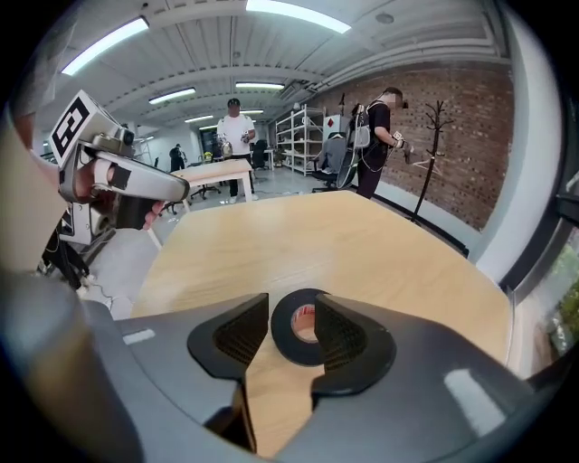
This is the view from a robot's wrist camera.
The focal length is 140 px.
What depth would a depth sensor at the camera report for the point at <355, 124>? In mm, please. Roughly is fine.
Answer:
It's roughly 1035 millimetres from the lens.
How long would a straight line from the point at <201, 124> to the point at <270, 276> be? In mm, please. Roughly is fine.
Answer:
It's about 7608 millimetres.
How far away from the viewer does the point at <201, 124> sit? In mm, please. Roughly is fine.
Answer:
Its depth is about 4506 millimetres.
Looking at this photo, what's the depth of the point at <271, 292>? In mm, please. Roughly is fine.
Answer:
Roughly 161 millimetres.
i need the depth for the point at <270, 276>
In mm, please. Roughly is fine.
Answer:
Looks like 183 millimetres.
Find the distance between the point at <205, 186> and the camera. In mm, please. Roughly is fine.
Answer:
Roughly 2932 millimetres from the viewpoint.
